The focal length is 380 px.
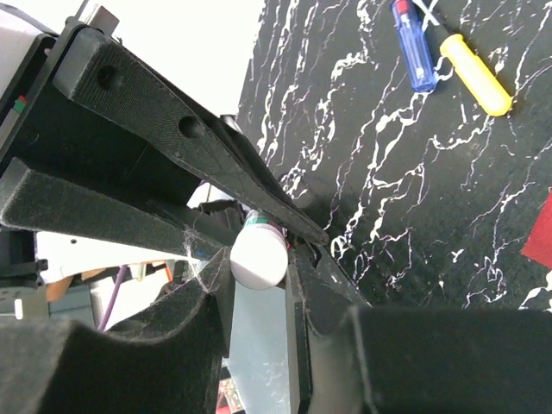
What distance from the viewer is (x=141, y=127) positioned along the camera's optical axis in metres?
0.133

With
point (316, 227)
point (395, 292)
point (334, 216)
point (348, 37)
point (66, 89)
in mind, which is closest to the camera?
point (66, 89)

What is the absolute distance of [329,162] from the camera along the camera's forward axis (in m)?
0.495

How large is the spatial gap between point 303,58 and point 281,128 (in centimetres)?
11.0

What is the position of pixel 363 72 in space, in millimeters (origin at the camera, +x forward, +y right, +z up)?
(430, 101, 155)

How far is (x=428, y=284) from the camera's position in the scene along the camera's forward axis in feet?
1.218

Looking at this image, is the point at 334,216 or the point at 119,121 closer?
the point at 119,121

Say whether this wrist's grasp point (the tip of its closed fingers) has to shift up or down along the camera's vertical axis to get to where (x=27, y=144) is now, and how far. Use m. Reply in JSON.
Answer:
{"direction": "up", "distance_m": 0.040}

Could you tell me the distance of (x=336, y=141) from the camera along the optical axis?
48.1cm

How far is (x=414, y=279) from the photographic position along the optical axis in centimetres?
38.6

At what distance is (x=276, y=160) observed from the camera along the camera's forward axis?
614 mm

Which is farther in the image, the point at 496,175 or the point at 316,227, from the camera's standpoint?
the point at 496,175

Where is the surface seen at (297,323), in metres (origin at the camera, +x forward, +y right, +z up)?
(0.084, 0.005, -0.026)

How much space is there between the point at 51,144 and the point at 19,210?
0.99 inches

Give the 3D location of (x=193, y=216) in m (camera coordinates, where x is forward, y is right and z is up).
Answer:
(0.175, -0.038, -0.005)

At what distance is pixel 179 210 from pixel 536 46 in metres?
0.285

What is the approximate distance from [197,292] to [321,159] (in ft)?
1.417

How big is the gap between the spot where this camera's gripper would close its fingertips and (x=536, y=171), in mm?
246

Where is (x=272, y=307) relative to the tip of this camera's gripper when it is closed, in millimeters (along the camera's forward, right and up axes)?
(516, -1, -160)

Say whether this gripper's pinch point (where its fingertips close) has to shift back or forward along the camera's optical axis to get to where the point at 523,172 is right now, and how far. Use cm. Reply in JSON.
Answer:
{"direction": "forward", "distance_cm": 13.9}

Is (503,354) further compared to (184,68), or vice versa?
(184,68)

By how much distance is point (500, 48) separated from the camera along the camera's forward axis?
0.973 feet

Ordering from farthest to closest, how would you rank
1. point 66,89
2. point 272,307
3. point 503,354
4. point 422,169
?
1. point 272,307
2. point 422,169
3. point 66,89
4. point 503,354

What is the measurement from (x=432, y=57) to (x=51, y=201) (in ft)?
1.128

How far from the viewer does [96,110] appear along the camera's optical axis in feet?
0.402

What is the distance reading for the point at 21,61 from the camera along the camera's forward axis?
120mm

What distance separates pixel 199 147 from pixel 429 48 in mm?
298
